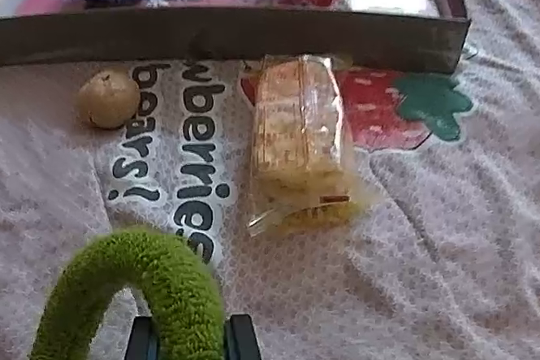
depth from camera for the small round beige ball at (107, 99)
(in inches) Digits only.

9.8

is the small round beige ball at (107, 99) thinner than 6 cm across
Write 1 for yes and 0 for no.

1

